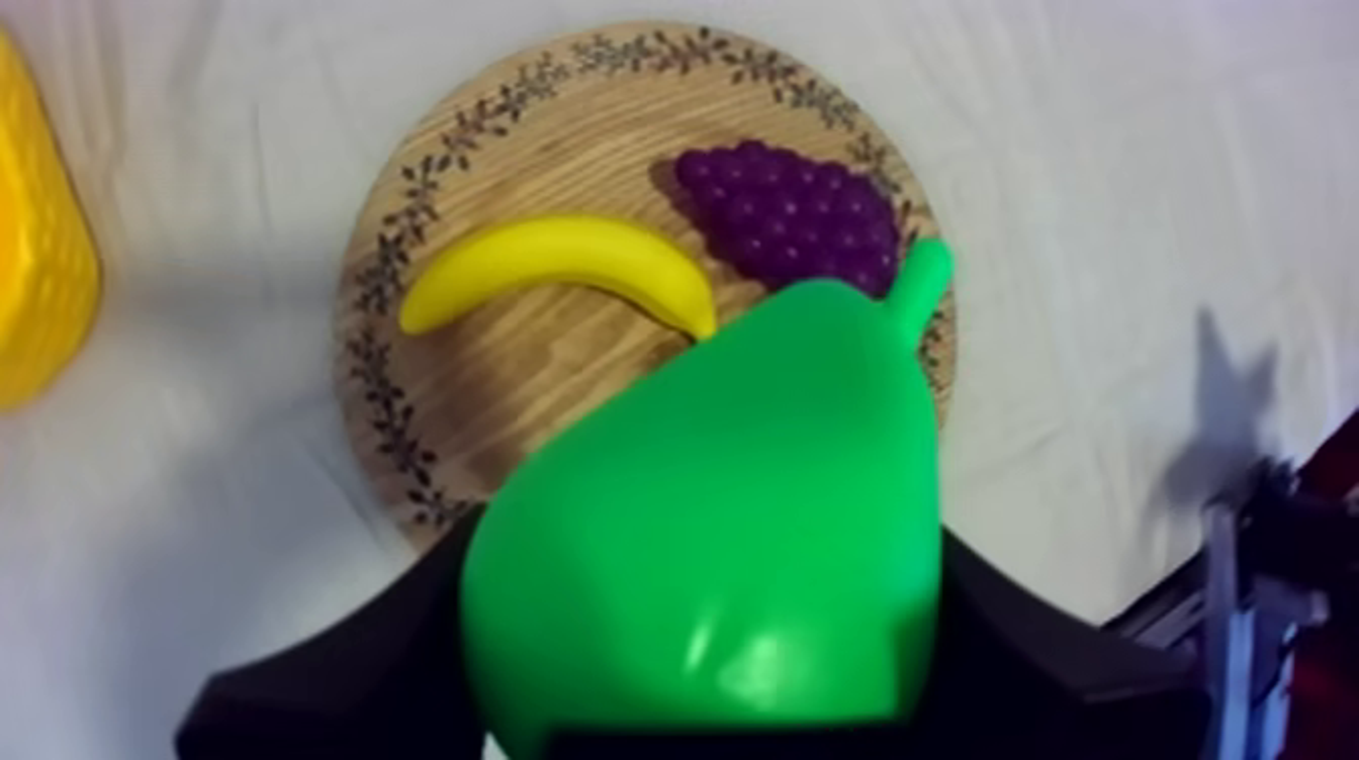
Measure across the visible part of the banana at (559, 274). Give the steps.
True size ≈ 14.0 cm
Endpoints: (422, 273), (705, 277)
Apparent size = √((705 - 422)² + (277 - 273)²) = 283 px
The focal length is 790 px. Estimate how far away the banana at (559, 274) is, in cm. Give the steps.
Depth = focal length · true size / apparent size = 790 · 14.0 / 283 = 39.1 cm
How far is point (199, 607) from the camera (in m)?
0.356
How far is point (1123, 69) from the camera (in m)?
0.485
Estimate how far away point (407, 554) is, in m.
0.383
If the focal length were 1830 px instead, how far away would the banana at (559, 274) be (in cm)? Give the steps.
Depth = focal length · true size / apparent size = 1830 · 14.0 / 283 = 90.5 cm
